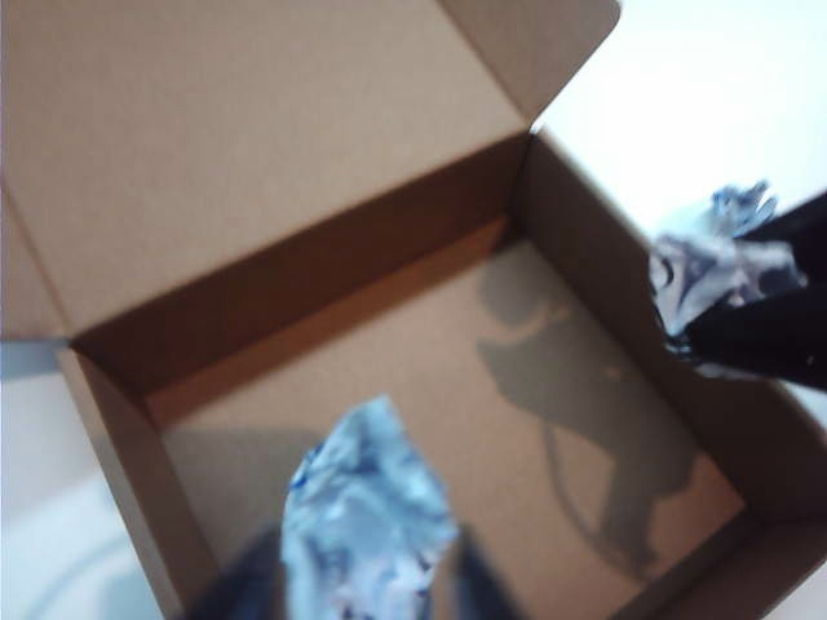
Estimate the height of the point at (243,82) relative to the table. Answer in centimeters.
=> 6.8 centimetres
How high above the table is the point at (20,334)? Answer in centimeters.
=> 6.9 centimetres
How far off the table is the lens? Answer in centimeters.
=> 24.9 centimetres
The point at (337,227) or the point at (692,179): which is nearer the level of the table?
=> The point at (692,179)
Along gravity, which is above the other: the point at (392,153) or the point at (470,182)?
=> The point at (392,153)
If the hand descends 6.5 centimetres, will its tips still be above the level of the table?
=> Yes
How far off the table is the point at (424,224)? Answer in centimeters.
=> 2.6 centimetres
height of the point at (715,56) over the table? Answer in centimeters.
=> 0.0 centimetres
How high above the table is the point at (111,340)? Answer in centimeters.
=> 4.8 centimetres
